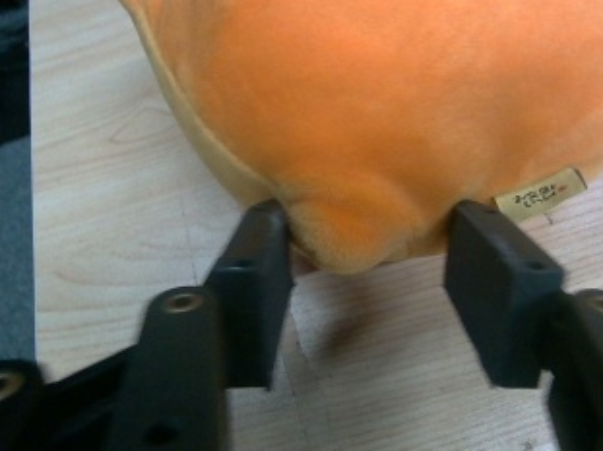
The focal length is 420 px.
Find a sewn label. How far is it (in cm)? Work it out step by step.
Position in the image: (539, 194)
Opposite edges: (504, 212), (583, 180)
Apparent size = sqrt((583 - 504)^2 + (212 - 180)^2) = 85 px
Actual size ≈ 1.9 cm
Distance from the camera = focal length * actual size / apparent size = 420 * 1.9 / 85 = 9.4 cm
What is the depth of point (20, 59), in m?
1.23
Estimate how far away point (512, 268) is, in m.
0.07
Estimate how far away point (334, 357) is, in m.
0.13
